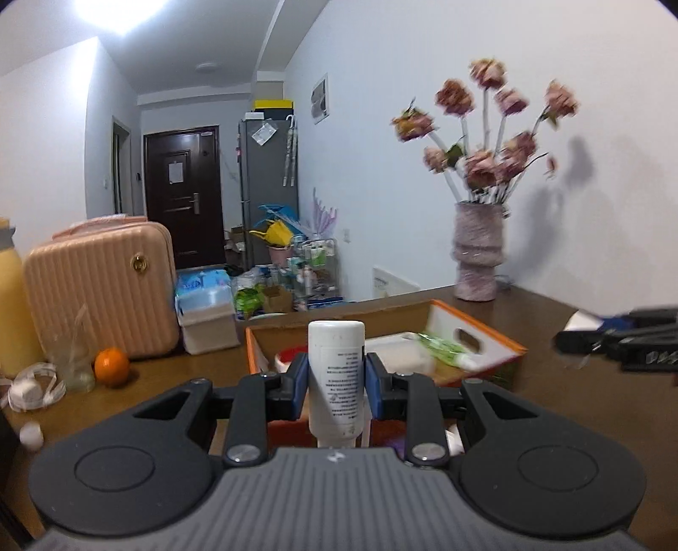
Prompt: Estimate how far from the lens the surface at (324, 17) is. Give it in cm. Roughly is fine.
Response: That's 182 centimeters.

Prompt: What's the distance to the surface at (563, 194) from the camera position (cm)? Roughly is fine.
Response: Close to 64 centimeters.

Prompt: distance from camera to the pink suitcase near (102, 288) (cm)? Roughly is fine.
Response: The depth is 42 centimeters.

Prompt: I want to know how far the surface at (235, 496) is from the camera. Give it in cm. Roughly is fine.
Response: 4 centimeters, roughly.

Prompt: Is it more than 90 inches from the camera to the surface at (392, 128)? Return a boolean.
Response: false

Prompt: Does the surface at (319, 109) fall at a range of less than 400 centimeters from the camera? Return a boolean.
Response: true

